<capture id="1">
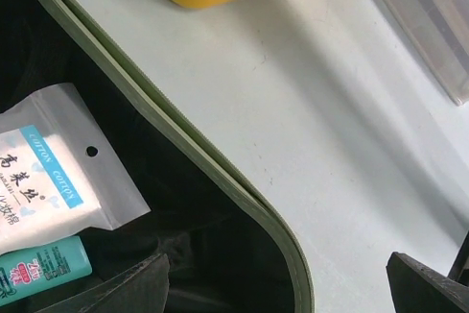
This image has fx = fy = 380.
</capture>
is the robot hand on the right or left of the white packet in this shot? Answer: right
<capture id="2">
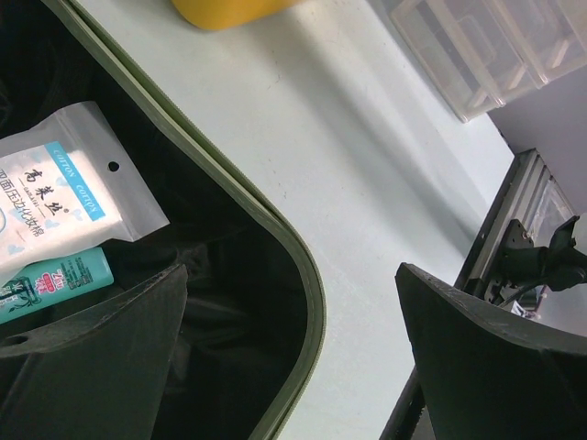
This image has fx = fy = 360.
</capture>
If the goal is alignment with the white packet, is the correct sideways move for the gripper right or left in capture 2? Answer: left
